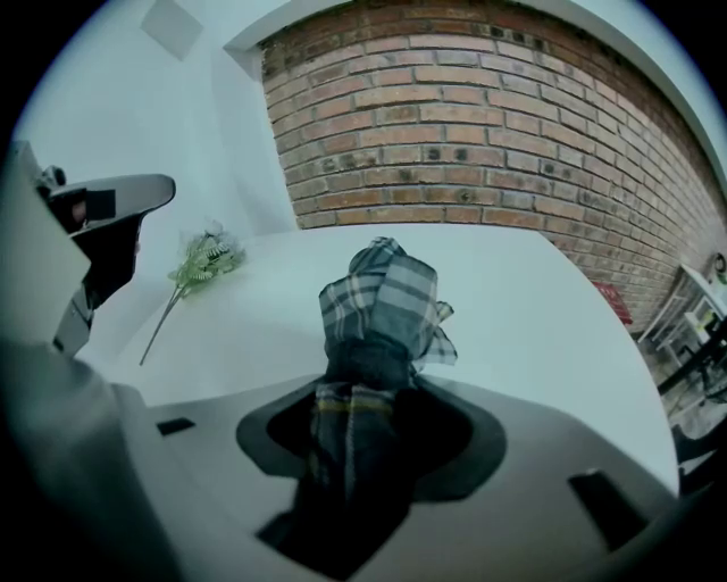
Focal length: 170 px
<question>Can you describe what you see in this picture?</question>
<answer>A gripper is over a white table with a dark plaid folded fabric item and a sprig of green leaves on it, in front of a brick wall.</answer>
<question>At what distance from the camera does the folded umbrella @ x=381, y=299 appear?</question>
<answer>3.5 in</answer>
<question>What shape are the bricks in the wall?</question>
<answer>The bricks are rectangular.</answer>
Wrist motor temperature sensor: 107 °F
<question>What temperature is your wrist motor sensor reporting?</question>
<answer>My wrist motor sensor is reporting 107 °F.</answer>
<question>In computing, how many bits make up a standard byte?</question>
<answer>Eight bits</answer>
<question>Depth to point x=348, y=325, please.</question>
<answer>3.6 in</answer>
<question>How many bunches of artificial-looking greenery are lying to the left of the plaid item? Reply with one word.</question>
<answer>One</answer>
